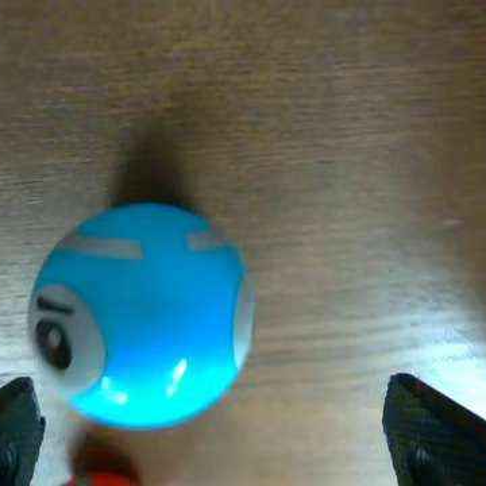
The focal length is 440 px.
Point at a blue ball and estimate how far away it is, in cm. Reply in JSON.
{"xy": [142, 303], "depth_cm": 10.0}
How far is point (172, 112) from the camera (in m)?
0.134
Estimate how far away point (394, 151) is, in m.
0.137
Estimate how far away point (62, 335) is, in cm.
10.3
